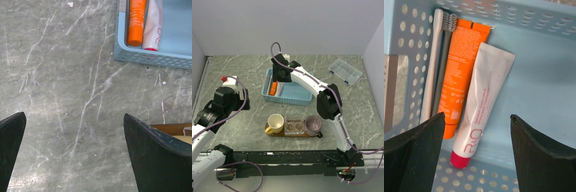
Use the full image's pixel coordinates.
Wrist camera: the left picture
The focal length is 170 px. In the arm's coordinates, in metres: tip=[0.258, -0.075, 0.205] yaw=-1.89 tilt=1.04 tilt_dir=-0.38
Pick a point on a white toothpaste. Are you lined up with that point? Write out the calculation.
White toothpaste: pixel (152, 23)
Where the gripper would land if lowered vertically: (66, 120)
Offset right in the image ~ 0.164 m
Offset up in the image ~ 0.192 m
Image right, in the arm's axes = (cos(yaw), sin(yaw)) = (cos(-1.89), sin(-1.89)) = (-0.314, -0.949)
Image up, in the arm's axes = (-sin(yaw), cos(yaw)) = (0.949, -0.314)
Move = offset right * image right + offset up * image up = 0.164 * (-0.314, -0.949) + 0.192 * (0.949, -0.314) = (0.131, -0.216) m
Goal = tip + move = (0.258, -0.075) + (0.131, -0.216) = (0.389, -0.291) m
Distance to move = sqrt(0.131**2 + (-0.216)**2) = 0.253 m
Lined up (within 0.02 m)? 0.253 >= 0.02, so no
